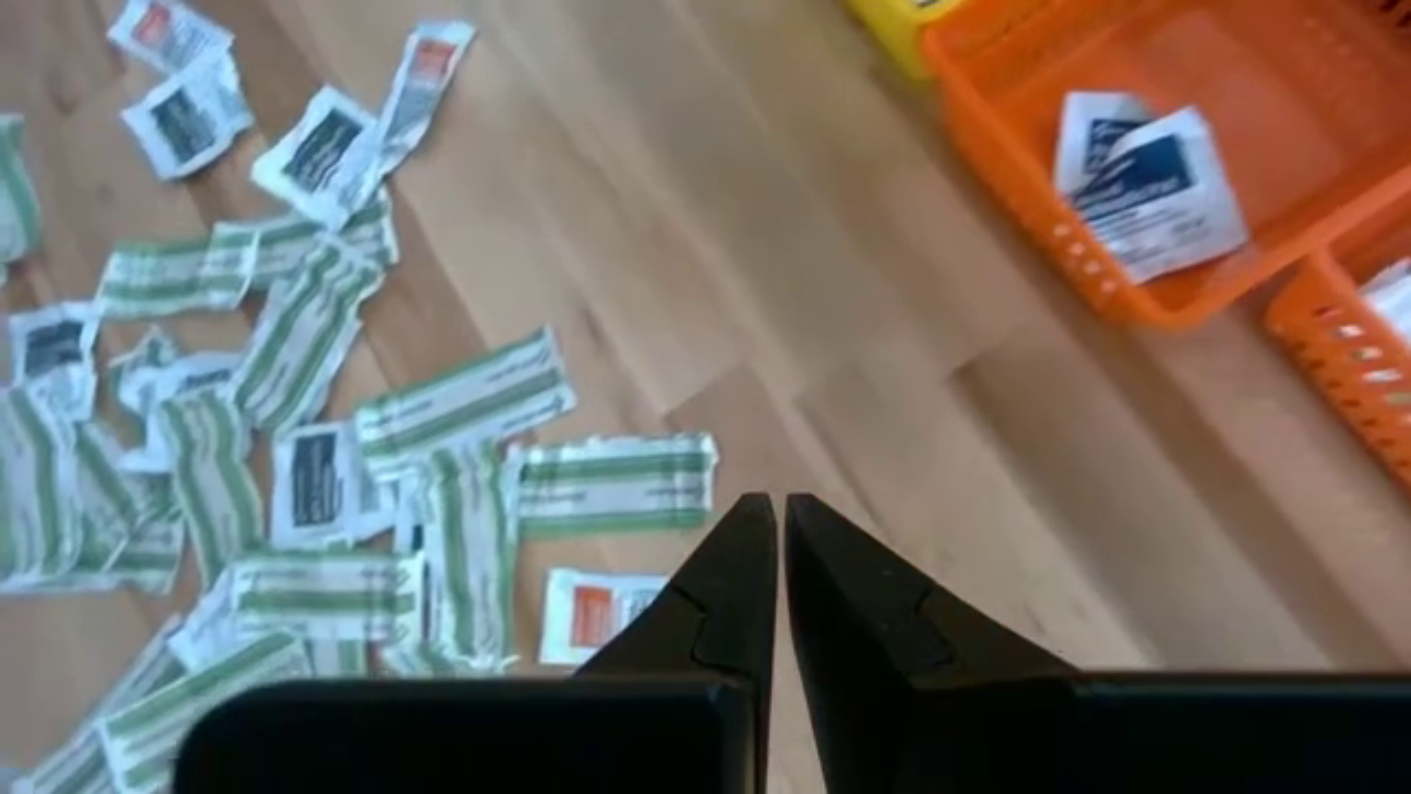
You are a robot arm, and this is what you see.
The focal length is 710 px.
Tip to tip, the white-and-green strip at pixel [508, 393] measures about 3.5 in.
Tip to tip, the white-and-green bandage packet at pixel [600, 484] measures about 2.9 in.
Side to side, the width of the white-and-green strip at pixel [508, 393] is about 1.2 in.
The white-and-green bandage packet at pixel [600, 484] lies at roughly 10.4 in from the camera.
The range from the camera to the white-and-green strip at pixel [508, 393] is 10.9 in.
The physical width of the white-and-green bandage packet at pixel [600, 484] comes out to 1.3 in.
